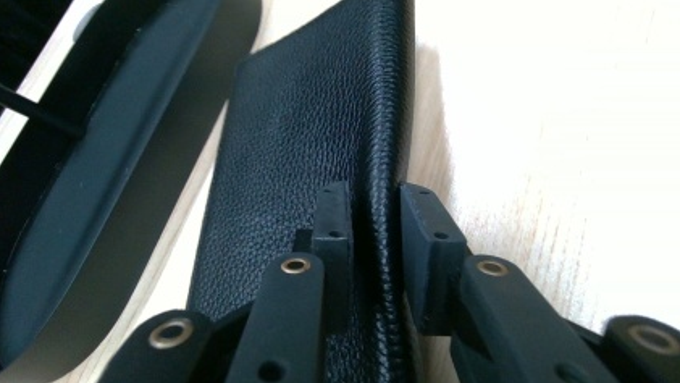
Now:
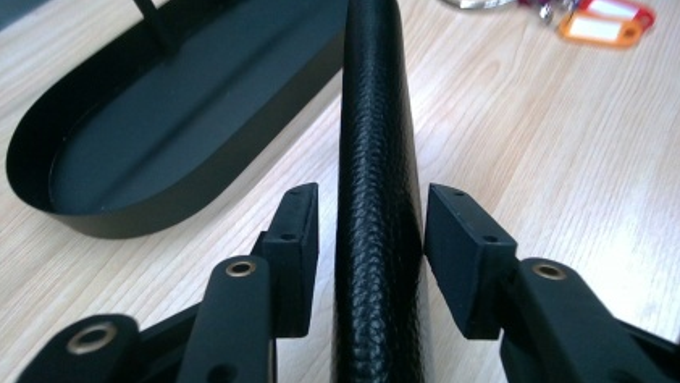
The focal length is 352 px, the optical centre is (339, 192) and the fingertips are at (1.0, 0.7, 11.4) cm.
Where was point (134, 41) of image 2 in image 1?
[36, 143]
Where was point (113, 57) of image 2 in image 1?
[29, 164]
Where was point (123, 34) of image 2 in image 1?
[16, 142]
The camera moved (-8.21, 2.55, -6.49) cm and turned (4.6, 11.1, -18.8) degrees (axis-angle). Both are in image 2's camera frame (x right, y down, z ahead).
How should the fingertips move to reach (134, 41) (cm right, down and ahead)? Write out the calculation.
Same point in image 1: (36, 143)
Lens distortion: small
With the camera's turn undone = (36, 143) rotated by (-4.6, -11.1, 18.8) degrees = (-61, 39)
Shift in x = -61 − 134 = -195 px
Pixels from centre = -61 − 339 = -400 px
Depth = (focal length × move right − pixels from centre × move ahead) / shift = (352 × (-8.21) − (-400) × (-6.49)) / (-195) = (-2889.92 − 2596) / (-195) = -5485.92 / (-195) = 28.1 cm
Right of the camera ≈ -16.5 cm
Down from the camera ≈ -12.3 cm
Offset = (right, down, depth) − fingertips = (-16.5, -12.3, 28.1) − (1.0, 0.7, 11.4) = (-17.5, -13.0, 16.7) cm
Would closing now pinch that exact spot? no
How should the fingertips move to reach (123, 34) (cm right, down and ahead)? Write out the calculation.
Same point in image 1: (16, 142)
Lens distortion: small
With the camera's turn undone = (16, 142) rotated by (-4.6, -11.1, 18.8) degrees = (-88, 28)
Shift in x = -88 − 123 = -211 px
Pixels from centre = -88 − 339 = -427 px
Depth = (focal length × move right − pixels from centre × move ahead) / shift = (352 × (-8.21) − (-427) × (-6.49)) / (-211) = (-2889.92 − 2771.23) / (-211) = -5661.15 / (-211) = 26.8 cm
Right of the camera ≈ -16.6 cm
Down from the camera ≈ -12.2 cm
Offset = (right, down, depth) − fingertips = (-16.6, -12.2, 26.8) − (1.0, 0.7, 11.4) = (-17.6, -12.9, 15.4) cm
Would closing now pinch that exact spot? no
